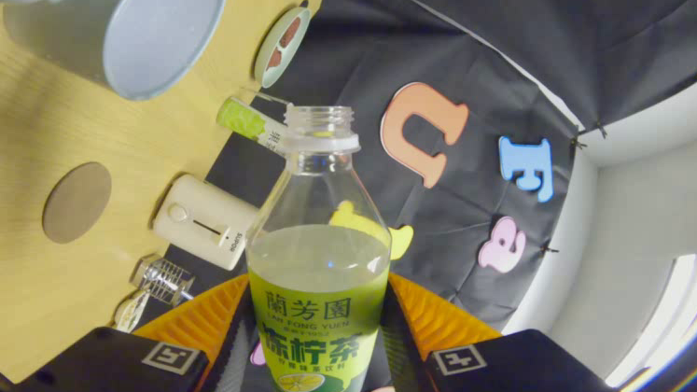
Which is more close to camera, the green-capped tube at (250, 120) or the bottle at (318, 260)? The bottle.
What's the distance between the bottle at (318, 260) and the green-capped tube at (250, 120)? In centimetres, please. 41.6 centimetres.
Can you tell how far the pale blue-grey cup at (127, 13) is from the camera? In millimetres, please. 61 millimetres.
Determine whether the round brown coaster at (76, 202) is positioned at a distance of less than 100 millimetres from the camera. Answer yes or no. No.
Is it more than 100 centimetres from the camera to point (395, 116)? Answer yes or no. No.
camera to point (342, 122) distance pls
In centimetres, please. 11.4 centimetres.
